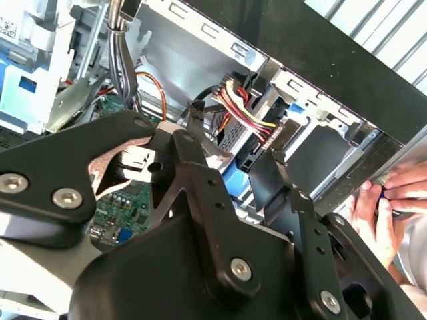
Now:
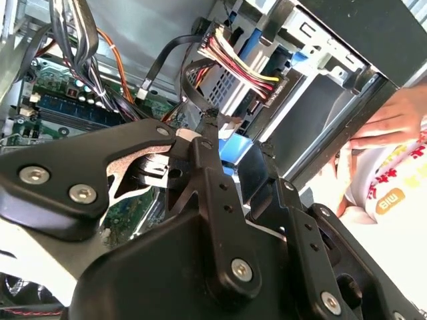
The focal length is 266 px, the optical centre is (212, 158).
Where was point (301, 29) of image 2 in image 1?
[289, 84]
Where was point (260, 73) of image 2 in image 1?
[261, 120]
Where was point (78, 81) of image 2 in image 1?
hidden
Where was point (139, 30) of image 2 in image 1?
[185, 79]
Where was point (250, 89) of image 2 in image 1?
[252, 133]
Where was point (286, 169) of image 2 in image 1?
hidden
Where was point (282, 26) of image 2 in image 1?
[270, 81]
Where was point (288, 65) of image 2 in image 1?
[286, 114]
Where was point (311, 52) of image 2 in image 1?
[306, 104]
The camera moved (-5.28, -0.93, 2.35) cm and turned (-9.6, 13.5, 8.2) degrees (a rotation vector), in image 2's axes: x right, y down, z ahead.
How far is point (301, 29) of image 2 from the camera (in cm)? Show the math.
Match in image 1: (289, 84)
Lens distortion: small
Corrected for the turn = (289, 84) rotated by (9.6, -13.5, -8.2) degrees = (212, 30)
Disparity in x = 212 - 301 = -89 px
Pixels from centre = 212 - 212 = 0 px
Depth = (focal length × move right - pixels from centre × move ahead) / disparity = (266 × (-5.28) - 0 × 2.35) / (-89) = (-1404.48 - 0) / (-89) = -1404.48 / (-89) = 15.8 cm
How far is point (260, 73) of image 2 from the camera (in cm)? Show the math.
Match in image 1: (261, 120)
Lens distortion: small
Corrected for the turn = (261, 120) rotated by (9.6, -13.5, -8.2) degrees = (189, 71)
Disparity in x = 189 - 260 = -71 px
Pixels from centre = 189 - 212 = -23 px
Depth = (focal length × move right - pixels from centre × move ahead) / disparity = (266 × (-5.28) - (-23) × 2.35) / (-71) = (-1404.48 - (-54.05)) / (-71) = -1350.43 / (-71) = 19.0 cm
